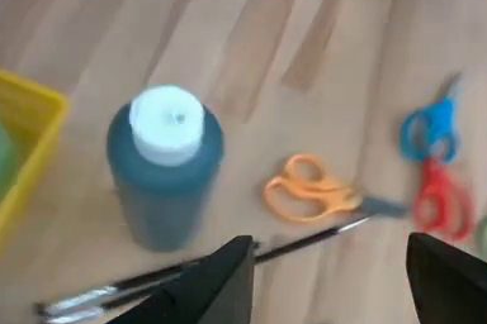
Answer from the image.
Scanning the photo from top to bottom, which of the grey paint bottle at (164,166) or the thin dark brushes at (149,276) would you reach first?
Answer:
the grey paint bottle
If a function returns true when its first argument is nearer the camera, does `check(the grey paint bottle at (164,166), the thin dark brushes at (149,276))` return true?
Answer:
yes
If the camera were level and pointing due north, would the thin dark brushes at (149,276) be toward the east or west?
Answer:
west
Suppose the right side of the image were blacked out. Would the grey paint bottle at (164,166) be hidden?
Answer:
no
